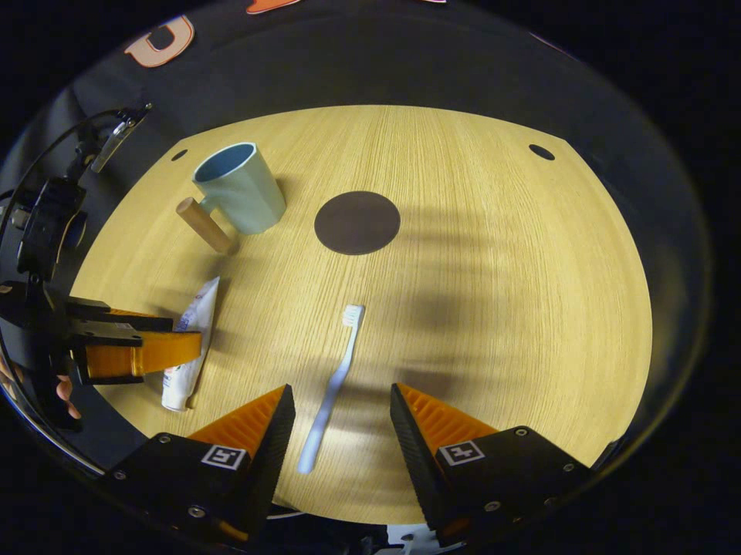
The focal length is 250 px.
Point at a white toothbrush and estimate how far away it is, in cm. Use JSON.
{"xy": [352, 313], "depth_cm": 20.4}
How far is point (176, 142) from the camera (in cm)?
49.9
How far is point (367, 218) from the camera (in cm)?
24.3
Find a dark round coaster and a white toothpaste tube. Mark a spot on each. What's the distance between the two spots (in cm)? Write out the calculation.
Dark round coaster: at (359, 218), depth ≈ 24.5 cm
White toothpaste tube: at (181, 376), depth ≈ 18.6 cm
Difference in the image plane ≈ 24.4 cm
Depth difference = 24.5 − 18.6 = 5.9 cm
Total distance = √(difference in the image plane² + depth difference²) = √(24.4² + 5.9²) = 25.1 cm
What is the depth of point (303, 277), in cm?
23.1
